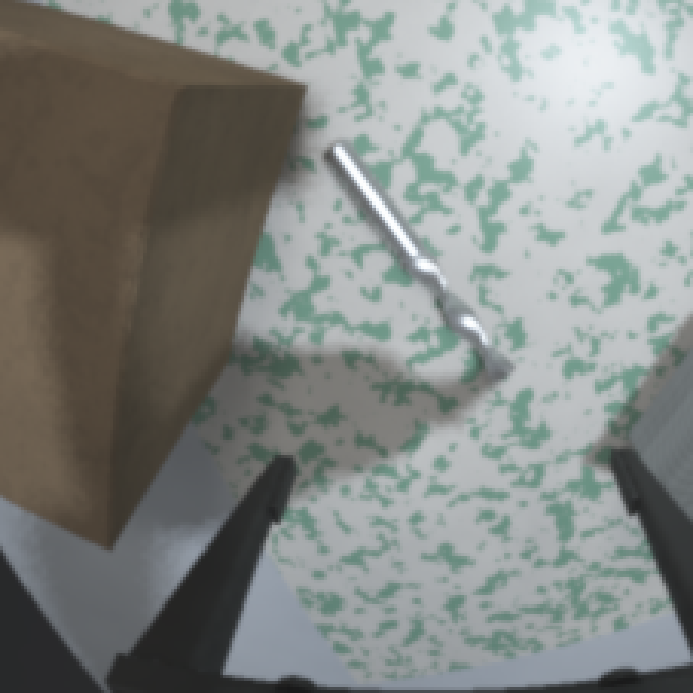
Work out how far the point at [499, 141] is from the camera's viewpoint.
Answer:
Approx. 14.1 centimetres.
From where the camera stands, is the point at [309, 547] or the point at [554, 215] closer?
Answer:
The point at [554, 215].
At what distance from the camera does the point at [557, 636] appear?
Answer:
Approx. 22.0 centimetres.
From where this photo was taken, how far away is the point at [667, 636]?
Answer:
Approx. 22.0 centimetres.
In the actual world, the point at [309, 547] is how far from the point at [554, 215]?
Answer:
Approx. 14.3 centimetres.
